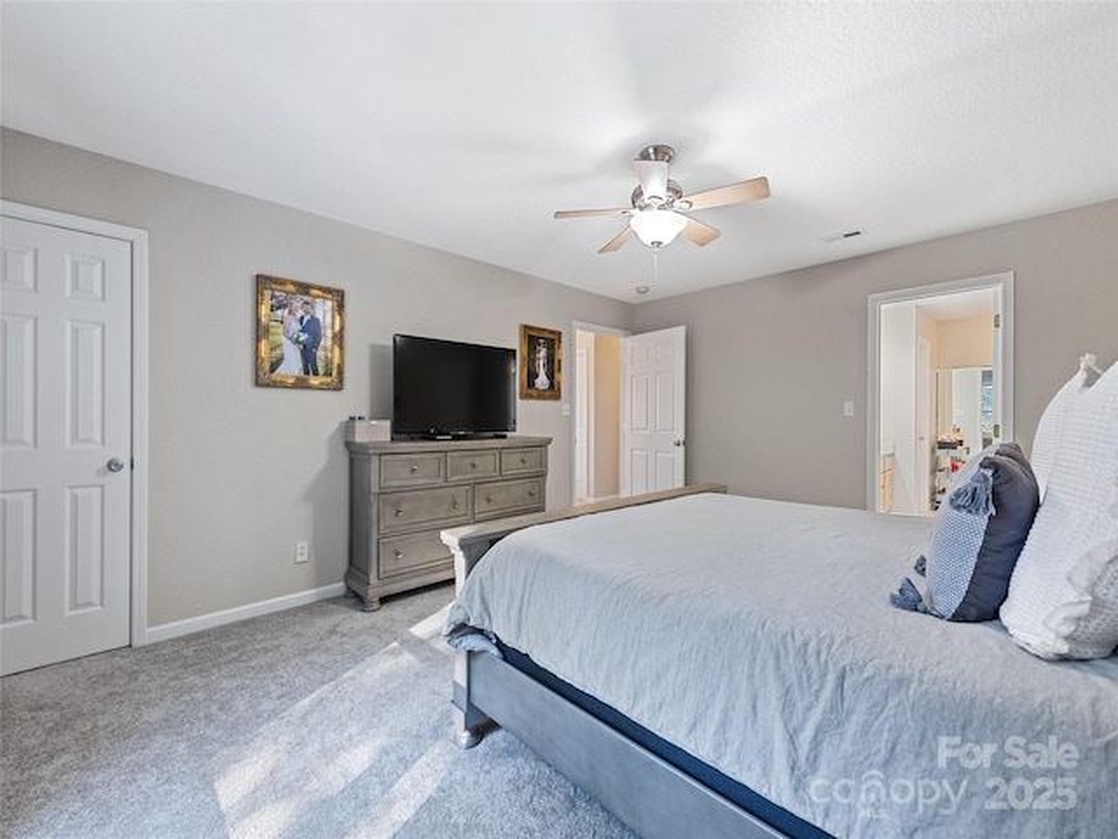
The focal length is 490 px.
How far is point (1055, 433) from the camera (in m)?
1.230
